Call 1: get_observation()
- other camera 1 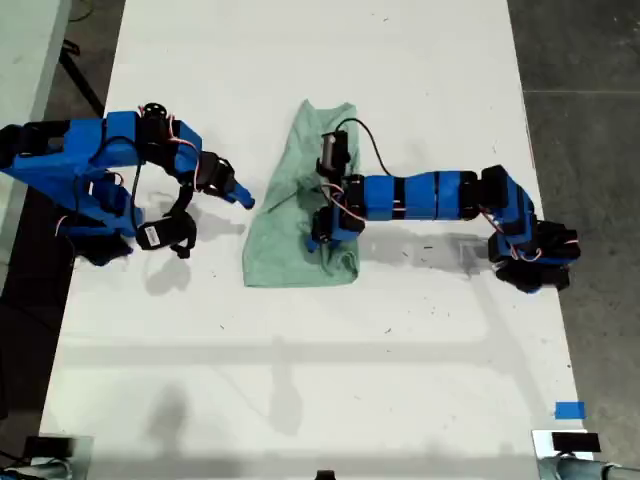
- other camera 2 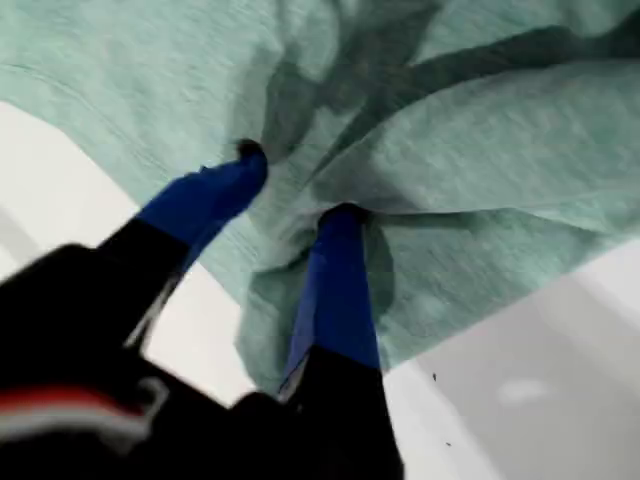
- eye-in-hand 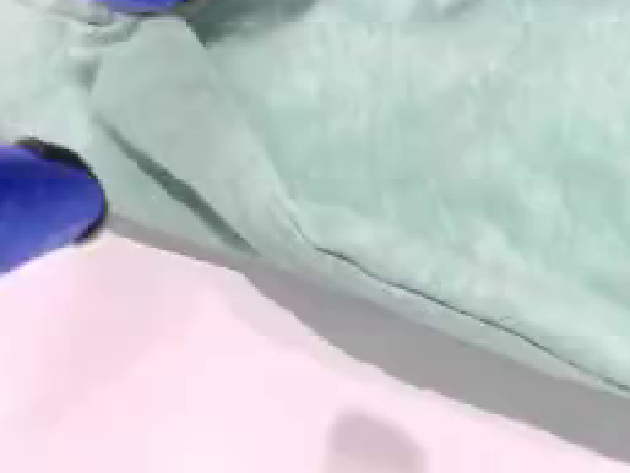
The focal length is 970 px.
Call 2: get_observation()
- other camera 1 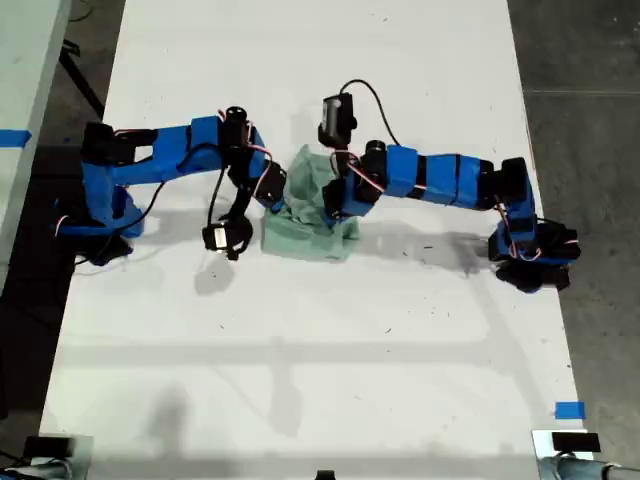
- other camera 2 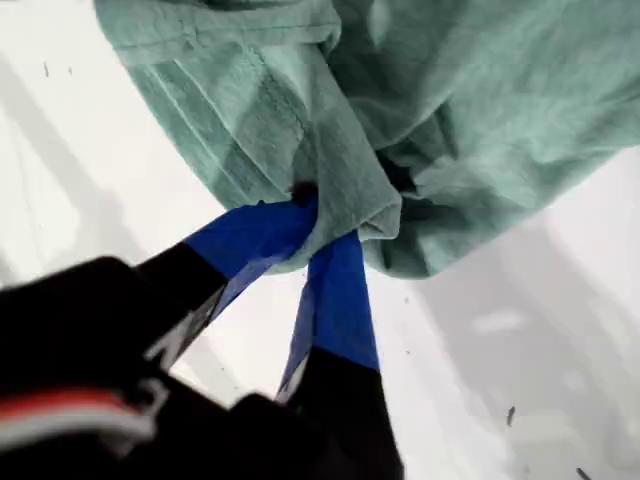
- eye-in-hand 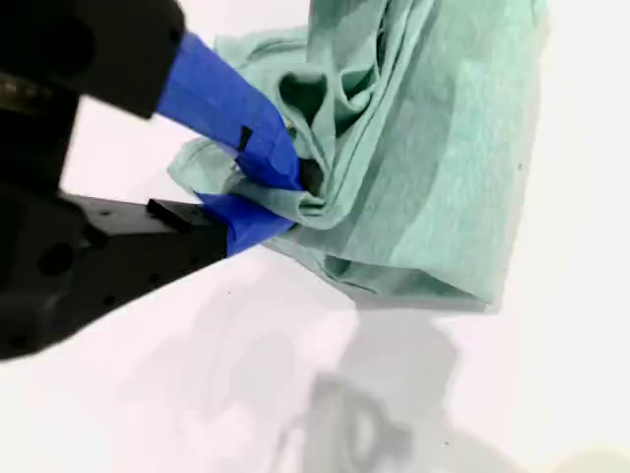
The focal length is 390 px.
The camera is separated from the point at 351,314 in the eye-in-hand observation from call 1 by 16.0 centimeters.
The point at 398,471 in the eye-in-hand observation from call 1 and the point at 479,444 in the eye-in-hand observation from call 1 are 1.3 centimeters apart.
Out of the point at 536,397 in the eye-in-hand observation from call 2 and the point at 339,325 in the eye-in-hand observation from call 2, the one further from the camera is the point at 339,325 in the eye-in-hand observation from call 2.
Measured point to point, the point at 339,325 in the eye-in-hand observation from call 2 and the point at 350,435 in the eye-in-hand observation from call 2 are 4.4 centimeters apart.
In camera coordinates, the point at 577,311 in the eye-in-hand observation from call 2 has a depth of 11.0 centimeters.
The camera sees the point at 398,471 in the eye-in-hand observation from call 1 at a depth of 14.5 centimeters.
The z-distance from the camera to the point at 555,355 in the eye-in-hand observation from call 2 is 11.3 centimeters.
